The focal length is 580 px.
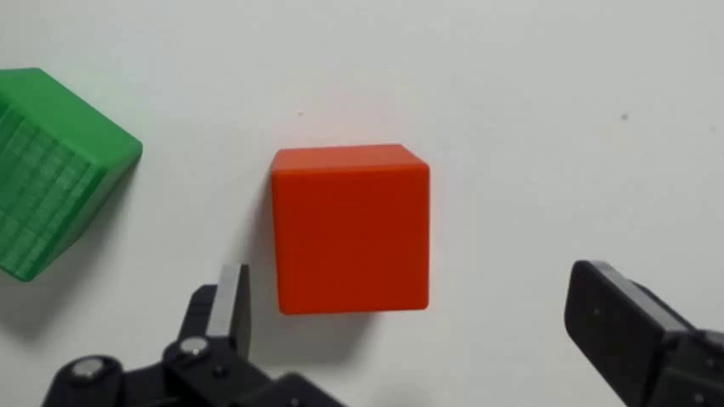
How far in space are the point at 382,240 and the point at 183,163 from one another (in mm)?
89

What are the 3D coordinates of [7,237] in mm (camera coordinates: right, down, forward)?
(-111, 11, 171)

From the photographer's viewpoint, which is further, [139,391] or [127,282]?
[127,282]

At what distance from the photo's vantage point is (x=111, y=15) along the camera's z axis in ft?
0.68

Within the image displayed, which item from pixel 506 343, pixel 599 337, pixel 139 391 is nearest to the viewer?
pixel 139 391

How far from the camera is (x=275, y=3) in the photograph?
0.21m

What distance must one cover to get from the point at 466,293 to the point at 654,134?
94 mm

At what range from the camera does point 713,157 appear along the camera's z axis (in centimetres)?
24.6

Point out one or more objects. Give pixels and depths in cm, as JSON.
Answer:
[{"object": "orange cube", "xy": [350, 241], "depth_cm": 18.4}, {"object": "green cube", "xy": [10, 170], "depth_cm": 16.6}]

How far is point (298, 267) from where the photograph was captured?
18.4 cm

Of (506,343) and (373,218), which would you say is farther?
(506,343)

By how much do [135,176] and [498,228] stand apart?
0.15 meters

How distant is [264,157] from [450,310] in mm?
100

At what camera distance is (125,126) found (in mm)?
216

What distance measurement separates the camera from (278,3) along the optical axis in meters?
0.21

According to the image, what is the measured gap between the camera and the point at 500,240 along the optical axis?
0.803ft

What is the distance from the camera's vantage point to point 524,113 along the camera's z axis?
234 mm

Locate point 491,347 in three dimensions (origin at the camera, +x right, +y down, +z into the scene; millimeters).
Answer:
(54, 61, 256)
